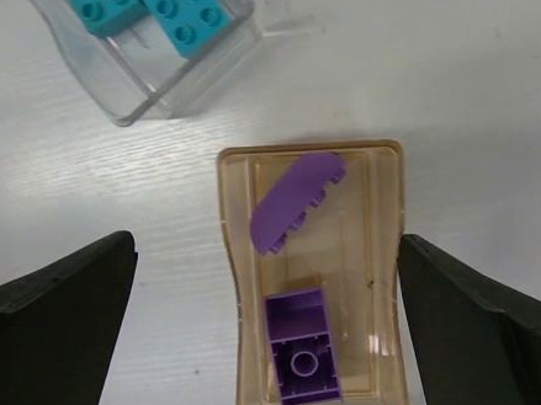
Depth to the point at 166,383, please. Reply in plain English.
That's 11.7 inches.
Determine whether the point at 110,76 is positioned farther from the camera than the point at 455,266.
Yep
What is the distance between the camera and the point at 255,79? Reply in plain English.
It's about 10.4 inches away.
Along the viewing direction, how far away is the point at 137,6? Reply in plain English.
I'd say 9.8 inches.
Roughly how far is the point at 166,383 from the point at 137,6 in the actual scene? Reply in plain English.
I'd say 8.5 inches.
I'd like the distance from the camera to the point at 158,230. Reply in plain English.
I'd say 11.1 inches.
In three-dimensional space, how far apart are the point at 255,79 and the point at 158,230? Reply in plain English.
Close to 4.1 inches.
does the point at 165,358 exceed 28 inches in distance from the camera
Nope
